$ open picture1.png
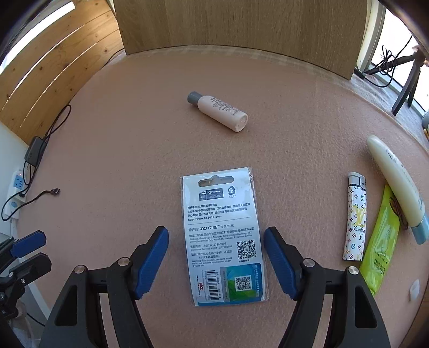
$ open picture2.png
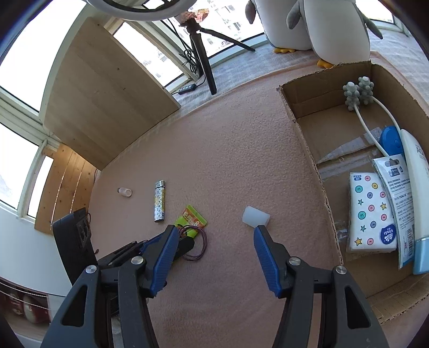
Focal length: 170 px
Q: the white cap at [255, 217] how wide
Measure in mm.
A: 21 mm.
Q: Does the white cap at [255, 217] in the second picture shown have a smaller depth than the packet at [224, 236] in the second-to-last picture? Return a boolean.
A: False
